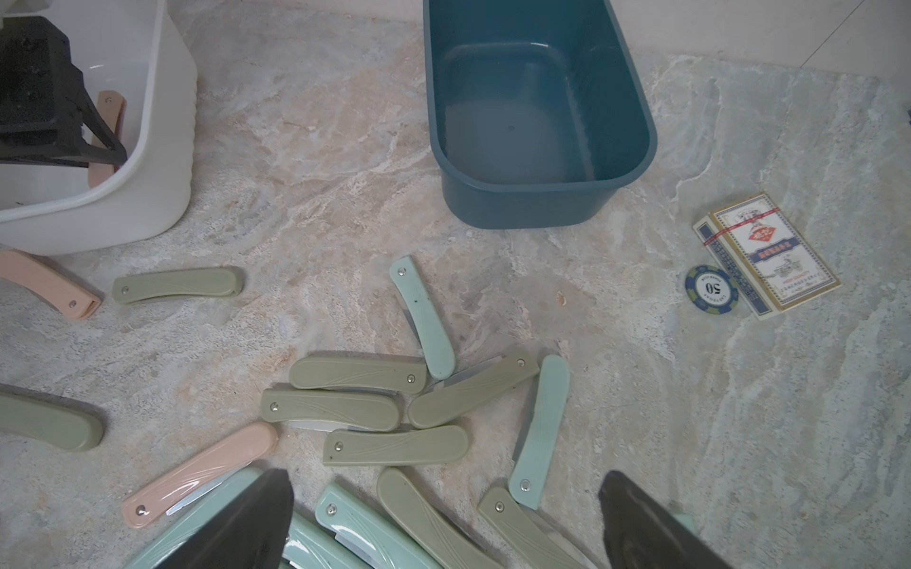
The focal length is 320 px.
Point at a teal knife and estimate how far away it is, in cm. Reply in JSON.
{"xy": [422, 316], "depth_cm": 25.4}
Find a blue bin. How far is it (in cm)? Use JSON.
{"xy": [542, 127], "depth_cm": 32.1}
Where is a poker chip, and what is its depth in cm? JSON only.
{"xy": [713, 293], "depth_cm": 26.1}
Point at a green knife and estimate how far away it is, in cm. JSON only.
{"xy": [425, 524], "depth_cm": 20.3}
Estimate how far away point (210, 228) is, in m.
0.29
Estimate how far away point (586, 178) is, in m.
0.30
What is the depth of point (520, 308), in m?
0.26
